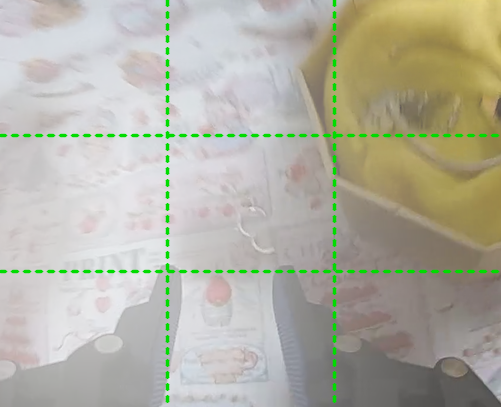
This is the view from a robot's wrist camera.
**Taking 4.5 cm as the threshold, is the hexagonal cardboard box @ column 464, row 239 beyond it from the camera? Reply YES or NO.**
YES

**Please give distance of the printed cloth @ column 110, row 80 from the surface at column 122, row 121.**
2.7 cm

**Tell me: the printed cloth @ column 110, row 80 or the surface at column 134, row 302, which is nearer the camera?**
The surface at column 134, row 302

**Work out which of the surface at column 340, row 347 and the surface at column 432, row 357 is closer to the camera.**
The surface at column 340, row 347

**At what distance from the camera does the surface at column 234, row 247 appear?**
14.6 cm

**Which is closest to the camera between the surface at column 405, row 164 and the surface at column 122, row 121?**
The surface at column 405, row 164

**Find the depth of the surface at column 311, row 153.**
15.4 cm

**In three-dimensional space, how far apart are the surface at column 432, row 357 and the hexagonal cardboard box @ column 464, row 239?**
5.4 cm

